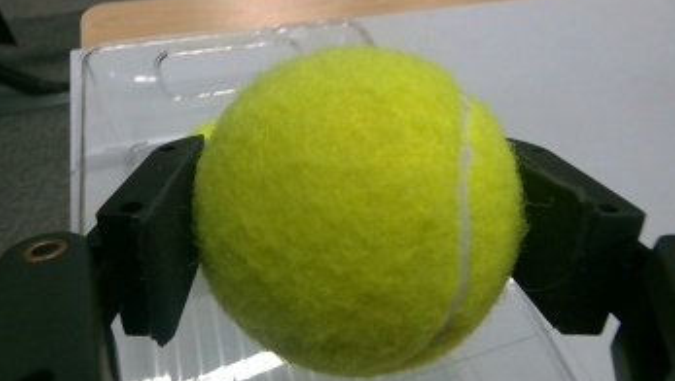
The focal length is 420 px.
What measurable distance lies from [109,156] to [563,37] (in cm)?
40.2

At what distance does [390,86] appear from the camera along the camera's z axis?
0.208ft

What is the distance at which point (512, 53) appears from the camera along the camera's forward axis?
0.383 metres

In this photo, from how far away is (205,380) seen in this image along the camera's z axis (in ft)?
0.627

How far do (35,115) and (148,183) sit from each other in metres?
1.341

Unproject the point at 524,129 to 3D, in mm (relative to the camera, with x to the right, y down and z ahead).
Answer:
(139, -46, 322)

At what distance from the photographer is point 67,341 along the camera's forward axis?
0.052 metres

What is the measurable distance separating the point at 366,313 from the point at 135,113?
0.828 feet

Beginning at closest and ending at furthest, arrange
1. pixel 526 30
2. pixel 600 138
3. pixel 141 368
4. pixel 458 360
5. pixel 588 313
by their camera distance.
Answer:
1. pixel 588 313
2. pixel 141 368
3. pixel 458 360
4. pixel 600 138
5. pixel 526 30

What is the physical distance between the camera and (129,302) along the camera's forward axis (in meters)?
0.076

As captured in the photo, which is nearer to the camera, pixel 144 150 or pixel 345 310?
pixel 345 310

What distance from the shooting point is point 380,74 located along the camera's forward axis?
0.214ft

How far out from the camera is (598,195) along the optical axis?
79 millimetres

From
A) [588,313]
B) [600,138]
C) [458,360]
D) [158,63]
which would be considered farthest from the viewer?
[600,138]

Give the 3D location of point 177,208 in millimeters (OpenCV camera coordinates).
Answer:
(-32, 4, 82)

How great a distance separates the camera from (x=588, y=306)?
0.268 ft

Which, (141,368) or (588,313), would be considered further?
(141,368)

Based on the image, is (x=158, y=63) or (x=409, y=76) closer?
(x=409, y=76)

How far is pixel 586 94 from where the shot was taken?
0.357m

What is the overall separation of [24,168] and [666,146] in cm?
125.8

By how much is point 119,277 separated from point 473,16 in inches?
16.61

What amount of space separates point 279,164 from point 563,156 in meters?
0.302

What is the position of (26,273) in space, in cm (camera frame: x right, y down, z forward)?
(-4.9, 1.3, 6.4)
